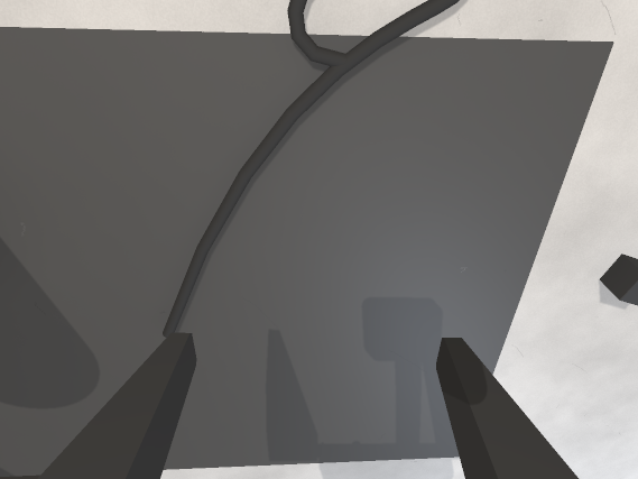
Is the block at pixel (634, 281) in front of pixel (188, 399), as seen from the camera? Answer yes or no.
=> Yes
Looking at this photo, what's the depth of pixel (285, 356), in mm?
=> 262 mm or so.
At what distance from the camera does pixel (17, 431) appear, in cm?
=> Estimated at 29 cm.
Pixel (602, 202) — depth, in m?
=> Close to 0.21 m.
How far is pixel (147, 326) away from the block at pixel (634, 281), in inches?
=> About 11 in apart.
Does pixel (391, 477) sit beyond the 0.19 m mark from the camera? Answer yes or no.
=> Yes
